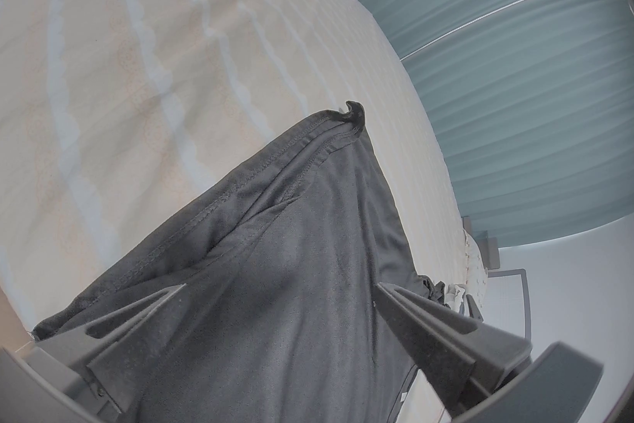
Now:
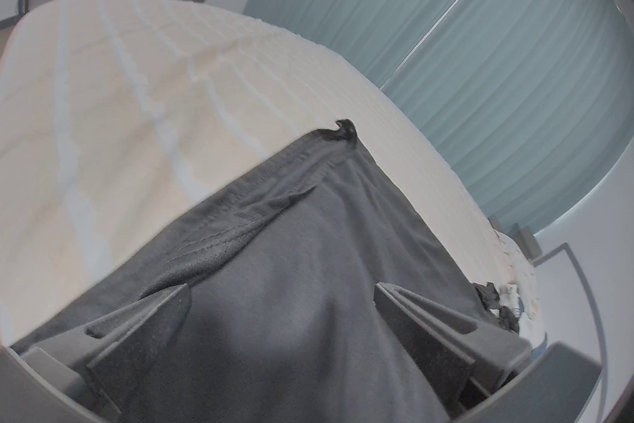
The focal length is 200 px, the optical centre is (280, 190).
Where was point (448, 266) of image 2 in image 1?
[408, 262]
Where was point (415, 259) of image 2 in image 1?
[380, 253]
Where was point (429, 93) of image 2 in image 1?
[448, 81]
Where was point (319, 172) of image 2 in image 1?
[317, 159]
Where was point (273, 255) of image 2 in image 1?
[261, 242]
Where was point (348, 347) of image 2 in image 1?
[306, 320]
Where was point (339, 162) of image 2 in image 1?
[339, 148]
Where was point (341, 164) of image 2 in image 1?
[340, 150]
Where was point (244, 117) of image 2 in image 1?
[255, 88]
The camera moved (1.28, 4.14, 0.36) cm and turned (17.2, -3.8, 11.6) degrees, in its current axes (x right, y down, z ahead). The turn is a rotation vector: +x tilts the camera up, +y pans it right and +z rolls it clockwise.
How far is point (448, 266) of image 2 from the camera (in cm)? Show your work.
Same point in image 1: (408, 262)
Lens distortion: too large to triangulate
Depth ≈ 24.2 cm
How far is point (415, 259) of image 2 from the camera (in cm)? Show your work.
Same point in image 1: (380, 253)
Lens distortion: too large to triangulate
Depth ≈ 20.3 cm
